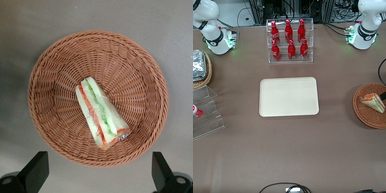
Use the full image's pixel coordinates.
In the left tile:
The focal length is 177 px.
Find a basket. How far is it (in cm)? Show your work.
Location: (149, 72)
Endpoints: (28, 87), (168, 110)
Span in pixels = √((168 − 28)² + (110 − 87)²) = 142 px
Real span ≈ 29.4 cm
Depth = focal length × real span / span in pixels = 177 × 29.4 / 142 = 36.6 cm
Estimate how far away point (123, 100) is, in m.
0.395
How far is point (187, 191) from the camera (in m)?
0.095
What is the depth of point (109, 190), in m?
0.479
